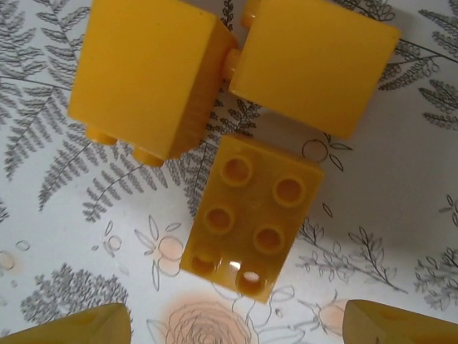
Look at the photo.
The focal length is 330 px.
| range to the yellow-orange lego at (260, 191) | 4 inches |
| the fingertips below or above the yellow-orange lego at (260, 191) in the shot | below |
